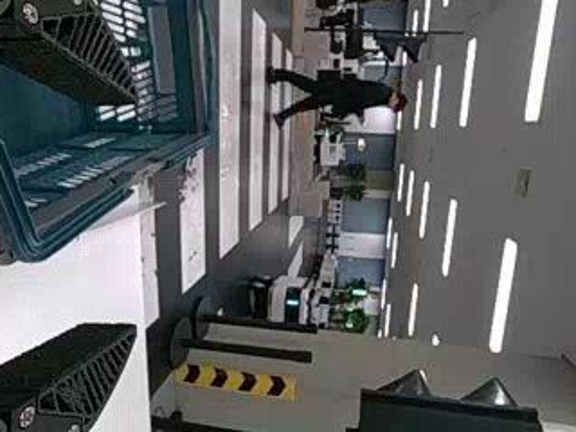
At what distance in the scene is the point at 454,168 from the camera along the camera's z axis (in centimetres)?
627.9

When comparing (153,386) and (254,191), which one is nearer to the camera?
(153,386)

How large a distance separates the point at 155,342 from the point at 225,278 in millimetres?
1274

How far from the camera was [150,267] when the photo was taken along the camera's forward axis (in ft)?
7.025

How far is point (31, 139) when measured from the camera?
0.386m

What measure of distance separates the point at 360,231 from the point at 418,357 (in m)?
8.508

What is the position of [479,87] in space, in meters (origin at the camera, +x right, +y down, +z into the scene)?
(2.588, -1.744, 5.273)

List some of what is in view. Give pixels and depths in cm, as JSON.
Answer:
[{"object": "crate", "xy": [81, 213], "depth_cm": 24.6}]

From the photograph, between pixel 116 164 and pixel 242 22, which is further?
pixel 242 22

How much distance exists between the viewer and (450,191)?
252.92 inches

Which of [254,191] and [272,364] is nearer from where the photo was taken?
[272,364]

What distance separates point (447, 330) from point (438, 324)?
57.9cm

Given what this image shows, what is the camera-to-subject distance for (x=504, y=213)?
414.3 centimetres

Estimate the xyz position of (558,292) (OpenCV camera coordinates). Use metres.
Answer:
(2.067, 0.585, 2.986)

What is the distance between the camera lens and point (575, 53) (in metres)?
3.011

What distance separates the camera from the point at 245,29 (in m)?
3.533

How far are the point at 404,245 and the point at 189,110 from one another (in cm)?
1017.1

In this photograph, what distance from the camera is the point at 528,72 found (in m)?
3.813
